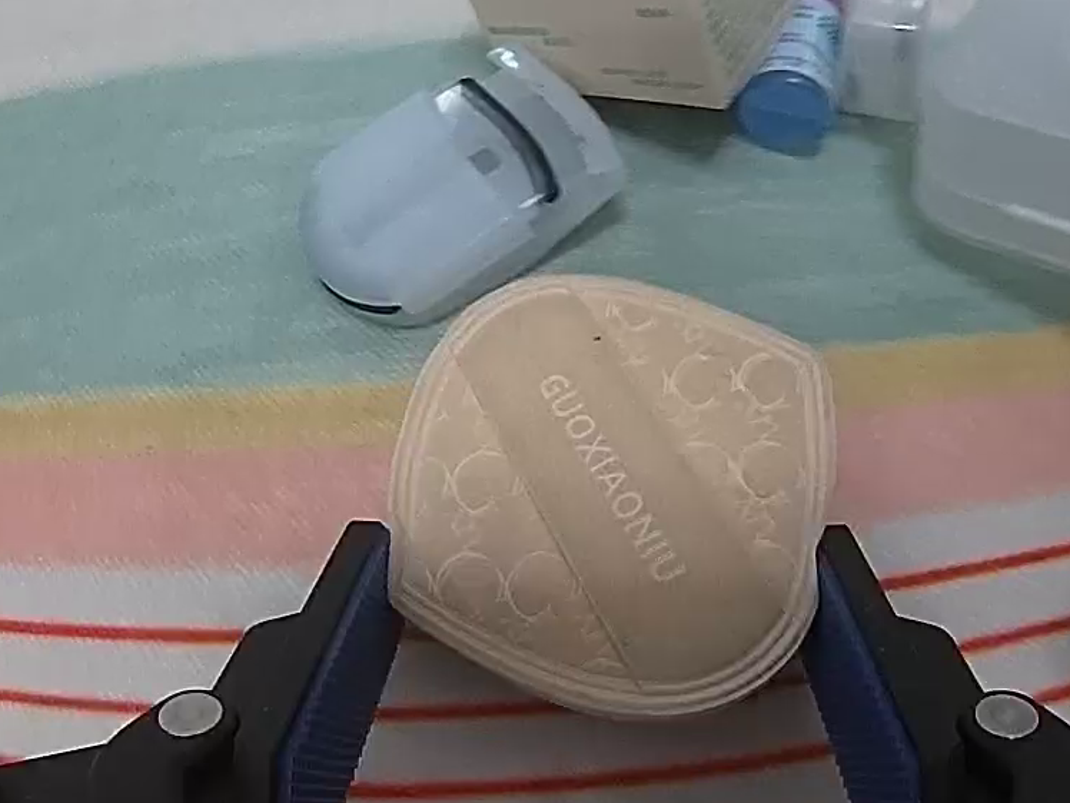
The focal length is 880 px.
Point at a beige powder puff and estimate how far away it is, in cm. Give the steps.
Pixel: (605, 485)
Endpoints: (391, 462), (822, 532)
Span in pixels = sqrt((822 - 391)^2 + (532 - 462)^2) = 437 px
Physical span ≈ 6.1 cm
Distance = focal length * physical span / span in pixels = 880 * 6.1 / 437 = 12.3 cm
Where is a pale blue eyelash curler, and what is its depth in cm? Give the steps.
Pixel: (455, 201)
Endpoints: (320, 282), (587, 105)
Span in pixels = sqrt((587 - 320)^2 + (282 - 105)^2) = 320 px
Physical span ≈ 5.7 cm
Distance = focal length * physical span / span in pixels = 880 * 5.7 / 320 = 15.7 cm
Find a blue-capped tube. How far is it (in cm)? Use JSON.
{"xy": [797, 70], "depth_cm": 16.0}
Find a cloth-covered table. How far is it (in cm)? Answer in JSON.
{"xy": [25, 212], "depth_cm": 16.2}
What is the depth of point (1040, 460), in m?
0.141
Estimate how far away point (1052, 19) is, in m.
0.150
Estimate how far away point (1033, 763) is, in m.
0.065
